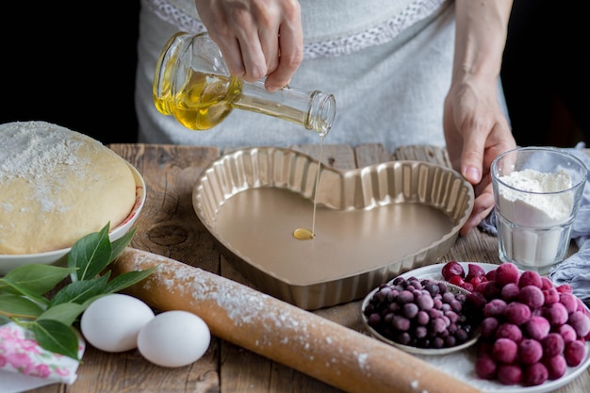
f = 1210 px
### How far is the white egg @ (115, 321) from where the picture was taken? In mm, please.
876

### How long is it, the heart-shaped baking pan? In mm, please.
237

### For this photo, is the white bowl @ (417, 349) or the heart-shaped baking pan closer to the camera?
white bowl

### gripper aperture needed for the white egg @ (115, 321)? In mm, please.
42

### Can I get the width of the glass of flour? In mm, please.
69

### Work out how far the white bowl @ (417, 349) is from the glass of flour @ (536, 204). In mm, please.
177

